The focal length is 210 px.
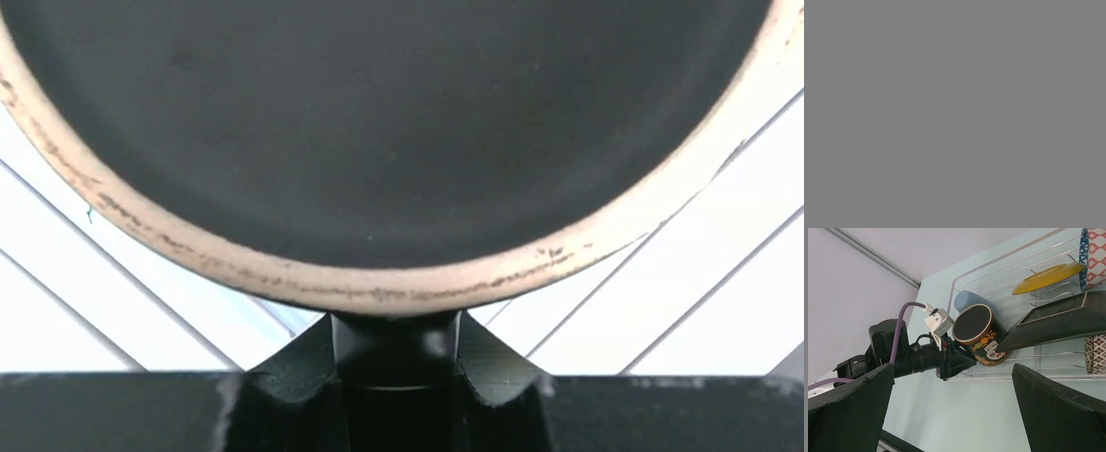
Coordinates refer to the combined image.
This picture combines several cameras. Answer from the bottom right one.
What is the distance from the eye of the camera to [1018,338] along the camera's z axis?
0.334 meters

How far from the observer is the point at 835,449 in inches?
2.98

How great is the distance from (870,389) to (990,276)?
2.095 ft

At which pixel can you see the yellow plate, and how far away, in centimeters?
(1047,272), 41.2 centimeters

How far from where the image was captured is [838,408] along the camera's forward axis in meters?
0.078

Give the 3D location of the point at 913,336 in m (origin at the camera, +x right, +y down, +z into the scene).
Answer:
(-0.190, -0.015, 0.906)

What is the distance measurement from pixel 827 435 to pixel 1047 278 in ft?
1.361

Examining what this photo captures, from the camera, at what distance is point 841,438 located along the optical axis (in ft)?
0.263

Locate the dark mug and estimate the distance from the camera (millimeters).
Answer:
(981, 334), 405 millimeters

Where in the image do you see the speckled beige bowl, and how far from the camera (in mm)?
[1101, 353], 277 mm

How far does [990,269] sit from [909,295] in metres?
0.483

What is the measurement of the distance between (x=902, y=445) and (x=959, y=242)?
722mm

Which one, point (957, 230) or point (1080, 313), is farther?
point (957, 230)

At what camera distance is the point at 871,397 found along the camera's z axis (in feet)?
0.356

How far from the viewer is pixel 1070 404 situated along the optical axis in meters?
0.076

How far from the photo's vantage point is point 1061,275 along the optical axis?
38.0 cm

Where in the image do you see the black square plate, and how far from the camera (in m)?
[1068,321], 0.290 m

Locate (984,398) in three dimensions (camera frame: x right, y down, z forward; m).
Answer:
(0.071, 0.149, 0.525)

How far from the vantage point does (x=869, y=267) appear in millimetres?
893

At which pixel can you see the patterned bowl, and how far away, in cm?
(1099, 249), 32.7 cm

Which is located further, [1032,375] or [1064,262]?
[1064,262]

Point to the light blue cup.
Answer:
(965, 299)
